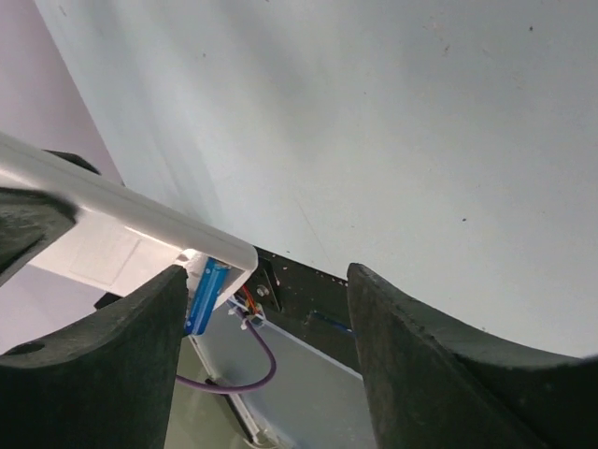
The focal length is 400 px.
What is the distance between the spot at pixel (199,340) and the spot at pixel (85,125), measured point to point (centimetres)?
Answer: 47.8 cm
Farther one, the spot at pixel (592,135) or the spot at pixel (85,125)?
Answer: the spot at pixel (85,125)
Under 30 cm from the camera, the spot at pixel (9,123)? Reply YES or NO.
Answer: NO
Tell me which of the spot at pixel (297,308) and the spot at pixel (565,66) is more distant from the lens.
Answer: the spot at pixel (297,308)
